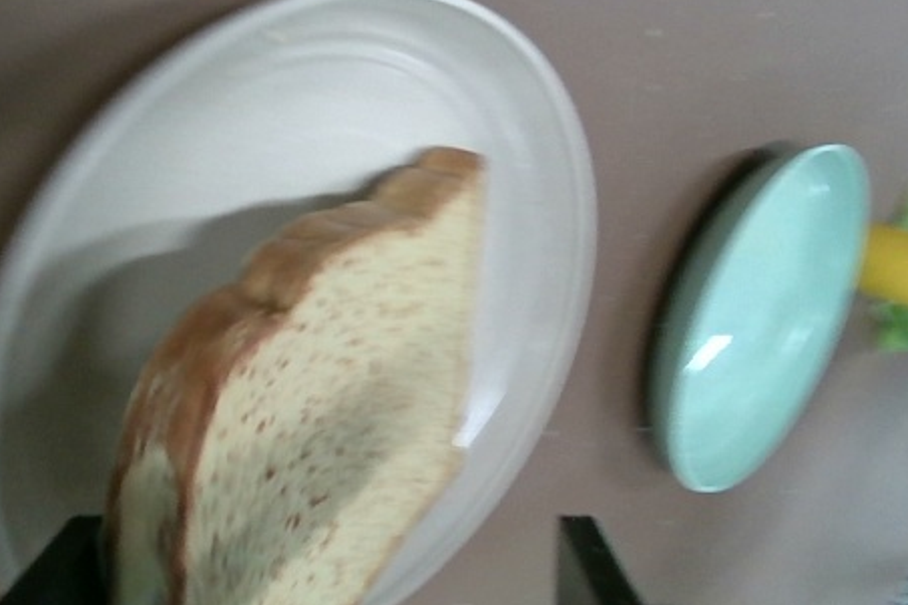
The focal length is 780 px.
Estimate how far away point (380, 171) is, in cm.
22.8
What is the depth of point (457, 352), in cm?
21.5
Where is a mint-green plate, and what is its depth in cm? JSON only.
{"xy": [756, 310], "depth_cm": 45.6}
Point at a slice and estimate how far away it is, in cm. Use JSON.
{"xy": [288, 447], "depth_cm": 16.0}
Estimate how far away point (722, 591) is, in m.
0.603
